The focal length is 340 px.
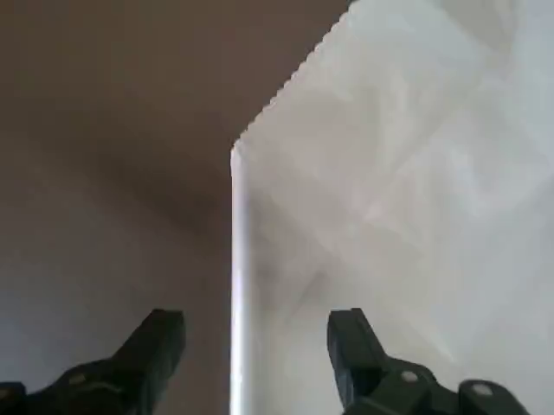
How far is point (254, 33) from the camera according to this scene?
185mm

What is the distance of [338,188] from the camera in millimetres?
200

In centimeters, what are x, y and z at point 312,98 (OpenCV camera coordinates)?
(1.8, -6.4, 19.1)

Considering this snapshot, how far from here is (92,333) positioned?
21.9 centimetres

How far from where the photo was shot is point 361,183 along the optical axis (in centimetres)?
19.9

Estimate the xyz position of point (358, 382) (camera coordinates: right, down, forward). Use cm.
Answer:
(2.4, 5.1, 9.9)

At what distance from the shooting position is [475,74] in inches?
7.35

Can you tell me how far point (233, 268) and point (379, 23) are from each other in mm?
165

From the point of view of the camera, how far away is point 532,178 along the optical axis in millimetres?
197

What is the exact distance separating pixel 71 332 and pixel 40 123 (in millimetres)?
135

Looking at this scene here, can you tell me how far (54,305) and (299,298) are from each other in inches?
6.28

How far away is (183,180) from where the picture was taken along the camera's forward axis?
201 mm

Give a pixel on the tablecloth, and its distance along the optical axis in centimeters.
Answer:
(415, 174), 19.8 centimeters

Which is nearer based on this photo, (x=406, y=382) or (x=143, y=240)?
(x=406, y=382)

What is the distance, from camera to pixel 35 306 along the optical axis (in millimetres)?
216

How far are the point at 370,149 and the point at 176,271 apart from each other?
14.1cm

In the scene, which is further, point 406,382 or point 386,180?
point 386,180

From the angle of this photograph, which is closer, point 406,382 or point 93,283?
point 406,382
